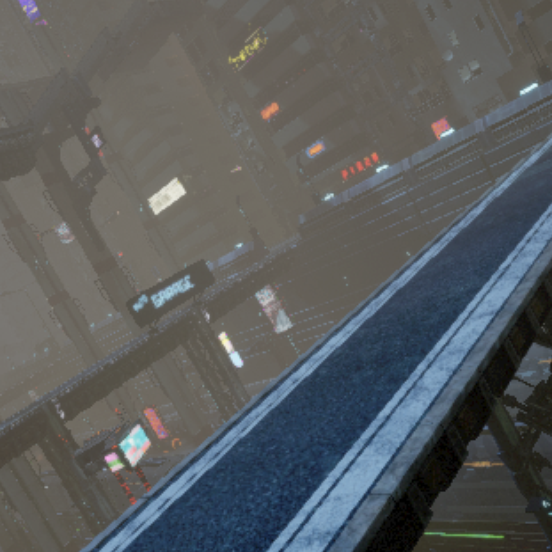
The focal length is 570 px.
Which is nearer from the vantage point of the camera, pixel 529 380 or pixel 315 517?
pixel 315 517

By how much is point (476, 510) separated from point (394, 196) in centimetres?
2845

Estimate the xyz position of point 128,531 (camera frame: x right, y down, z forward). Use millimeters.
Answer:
(-2140, 3704, 7975)

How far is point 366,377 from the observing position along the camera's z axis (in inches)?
359

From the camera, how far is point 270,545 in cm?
578

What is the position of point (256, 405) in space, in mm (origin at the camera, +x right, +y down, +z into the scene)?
(-394, 2488, 10761)

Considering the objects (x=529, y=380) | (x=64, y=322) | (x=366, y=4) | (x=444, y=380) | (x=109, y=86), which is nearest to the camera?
(x=444, y=380)

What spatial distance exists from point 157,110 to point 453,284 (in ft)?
225

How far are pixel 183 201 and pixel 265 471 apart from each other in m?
72.1

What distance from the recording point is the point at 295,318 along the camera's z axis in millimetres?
55791

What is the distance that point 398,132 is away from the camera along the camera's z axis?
5584cm

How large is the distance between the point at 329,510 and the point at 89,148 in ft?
147

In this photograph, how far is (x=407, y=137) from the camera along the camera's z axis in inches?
2111

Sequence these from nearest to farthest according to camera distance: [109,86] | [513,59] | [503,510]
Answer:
1. [503,510]
2. [513,59]
3. [109,86]

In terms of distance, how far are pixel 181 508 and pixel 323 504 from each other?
2682 mm

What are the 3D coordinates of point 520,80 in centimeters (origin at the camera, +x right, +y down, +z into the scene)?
(2193, -1751, 5342)

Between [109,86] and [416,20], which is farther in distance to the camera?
[109,86]

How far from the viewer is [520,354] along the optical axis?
36.8 feet

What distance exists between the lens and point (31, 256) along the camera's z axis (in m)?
57.0

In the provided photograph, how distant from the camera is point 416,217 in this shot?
44.2 m

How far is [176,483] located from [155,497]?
40cm

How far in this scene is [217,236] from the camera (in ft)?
251

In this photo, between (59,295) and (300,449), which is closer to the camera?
(300,449)
